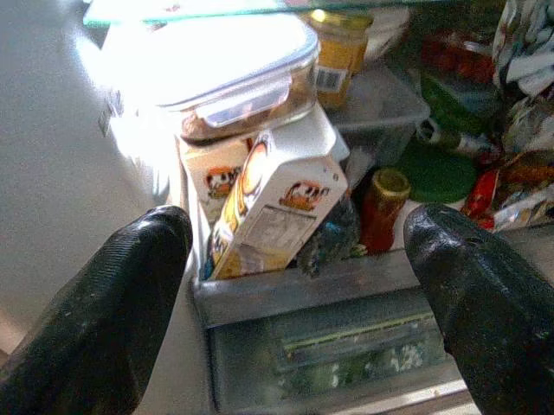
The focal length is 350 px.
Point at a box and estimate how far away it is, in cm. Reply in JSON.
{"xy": [289, 183], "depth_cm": 28.7}
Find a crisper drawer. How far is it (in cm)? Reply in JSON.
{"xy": [320, 358], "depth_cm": 42.5}
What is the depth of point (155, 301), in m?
0.077
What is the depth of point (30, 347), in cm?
5.5
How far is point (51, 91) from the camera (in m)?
0.144
